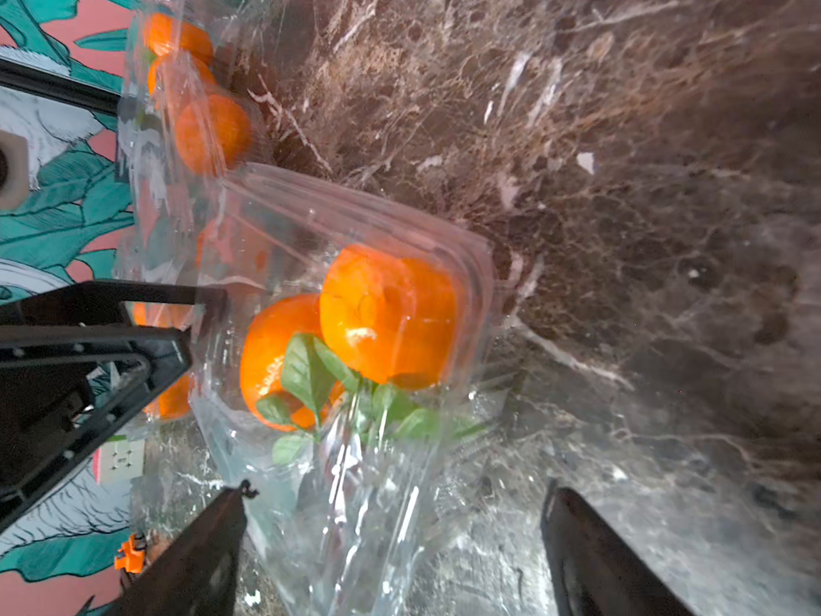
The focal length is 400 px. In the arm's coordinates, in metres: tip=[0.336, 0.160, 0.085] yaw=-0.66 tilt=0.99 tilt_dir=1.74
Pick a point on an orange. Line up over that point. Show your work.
Orange: at (270, 347)
Where the gripper would land: (550, 450)
Offset right in the picture ≈ -0.093 m
Offset up in the picture ≈ 0.033 m
Picture right, in the arm's axes = (cos(yaw), sin(yaw)) = (cos(-0.66), sin(-0.66)) = (0.790, -0.613)
Picture up, in the arm's axes = (-sin(yaw), cos(yaw)) = (0.613, 0.790)
Move = offset right × picture right + offset up × picture up = -0.093 × (0.790, -0.613) + 0.033 × (0.613, 0.790) = (-0.053, 0.083) m
New position = tip + move = (0.336, 0.160) + (-0.053, 0.083) = (0.283, 0.243) m
Length of the move = √((-0.053)² + 0.083²) = 0.098 m
Lined up before the move (within 0.02 m)? 0.098 ≥ 0.02, so no
